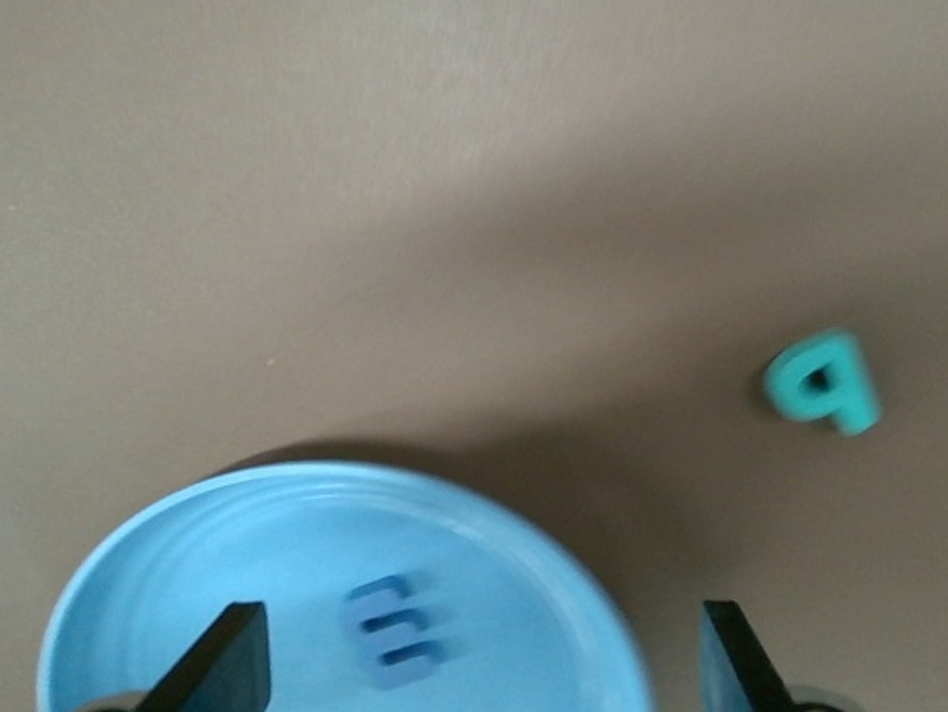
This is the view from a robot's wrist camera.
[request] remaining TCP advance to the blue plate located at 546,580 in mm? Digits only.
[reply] 61
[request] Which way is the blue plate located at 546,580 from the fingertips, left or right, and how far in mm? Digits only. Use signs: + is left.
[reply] -15
